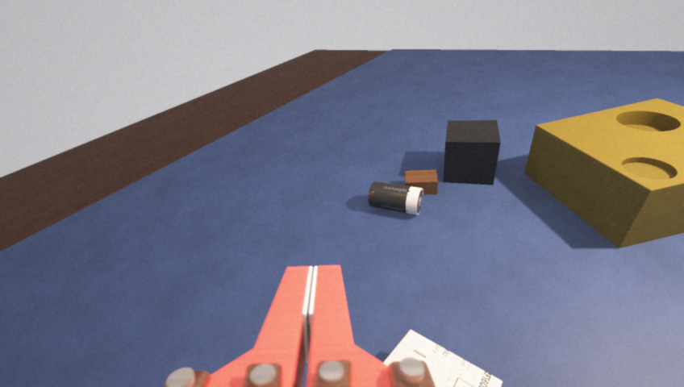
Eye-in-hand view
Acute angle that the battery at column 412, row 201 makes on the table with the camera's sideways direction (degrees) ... 26
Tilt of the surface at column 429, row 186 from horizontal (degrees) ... 90
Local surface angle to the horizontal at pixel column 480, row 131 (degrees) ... 0
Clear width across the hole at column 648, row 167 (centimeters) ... 3.7
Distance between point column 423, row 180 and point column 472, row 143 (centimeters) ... 7.3
